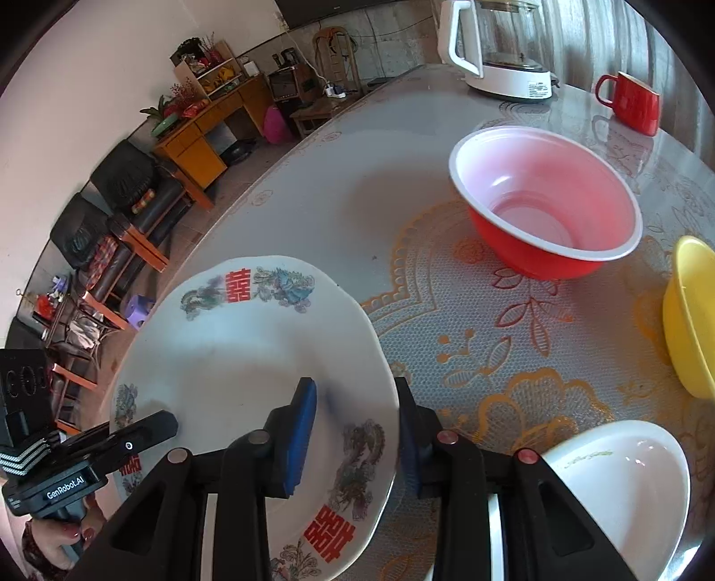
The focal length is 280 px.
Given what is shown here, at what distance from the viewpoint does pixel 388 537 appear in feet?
0.337

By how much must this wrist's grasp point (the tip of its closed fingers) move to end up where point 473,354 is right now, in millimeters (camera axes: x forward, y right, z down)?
(8, 66, -13)

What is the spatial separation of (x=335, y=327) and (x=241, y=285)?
69 millimetres

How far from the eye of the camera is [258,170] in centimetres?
208.7

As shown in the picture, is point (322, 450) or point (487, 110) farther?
point (487, 110)

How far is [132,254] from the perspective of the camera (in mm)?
1675

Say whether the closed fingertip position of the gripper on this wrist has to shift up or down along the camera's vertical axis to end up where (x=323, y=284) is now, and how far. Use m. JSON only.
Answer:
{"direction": "up", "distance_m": 0.049}

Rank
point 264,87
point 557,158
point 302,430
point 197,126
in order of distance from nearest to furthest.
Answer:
point 302,430 < point 557,158 < point 197,126 < point 264,87

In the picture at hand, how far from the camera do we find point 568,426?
0.100m

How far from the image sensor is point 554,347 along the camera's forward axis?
0.399 feet

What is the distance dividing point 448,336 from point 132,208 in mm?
2649

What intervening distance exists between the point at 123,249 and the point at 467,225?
2410 millimetres

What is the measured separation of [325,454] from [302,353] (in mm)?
51

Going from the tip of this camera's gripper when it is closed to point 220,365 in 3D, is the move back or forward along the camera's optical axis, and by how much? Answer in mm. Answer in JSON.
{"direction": "forward", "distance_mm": 24}

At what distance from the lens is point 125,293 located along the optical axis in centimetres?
193.8

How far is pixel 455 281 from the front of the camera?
161mm

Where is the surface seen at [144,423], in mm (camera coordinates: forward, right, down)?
(118, -121, 66)

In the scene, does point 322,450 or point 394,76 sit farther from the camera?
point 394,76

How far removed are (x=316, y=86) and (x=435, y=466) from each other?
2.488 metres

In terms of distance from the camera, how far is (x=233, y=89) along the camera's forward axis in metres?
1.755

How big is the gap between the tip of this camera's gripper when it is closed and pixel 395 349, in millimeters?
37

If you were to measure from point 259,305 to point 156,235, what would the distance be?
8.644 ft

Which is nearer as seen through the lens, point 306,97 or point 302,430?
point 302,430

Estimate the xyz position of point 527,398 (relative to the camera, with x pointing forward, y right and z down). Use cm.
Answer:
(11.6, 9.2, 4.5)

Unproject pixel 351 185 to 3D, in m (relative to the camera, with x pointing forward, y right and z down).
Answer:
(0.237, 0.001, -0.117)

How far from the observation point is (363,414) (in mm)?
103

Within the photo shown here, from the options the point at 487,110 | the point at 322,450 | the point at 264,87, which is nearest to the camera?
the point at 322,450
